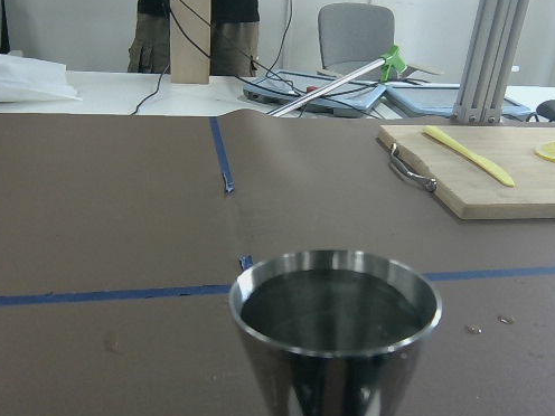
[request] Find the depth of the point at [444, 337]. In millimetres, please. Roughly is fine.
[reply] 340 mm.
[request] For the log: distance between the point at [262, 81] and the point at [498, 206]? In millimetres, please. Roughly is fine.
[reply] 851 mm.
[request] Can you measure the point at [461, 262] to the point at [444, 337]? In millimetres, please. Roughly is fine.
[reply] 103 mm.
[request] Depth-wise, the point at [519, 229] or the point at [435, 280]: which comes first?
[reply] The point at [435, 280].
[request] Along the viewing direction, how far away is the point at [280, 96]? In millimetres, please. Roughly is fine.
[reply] 1147 mm.
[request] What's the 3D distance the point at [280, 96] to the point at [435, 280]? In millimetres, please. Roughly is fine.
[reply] 815 mm.
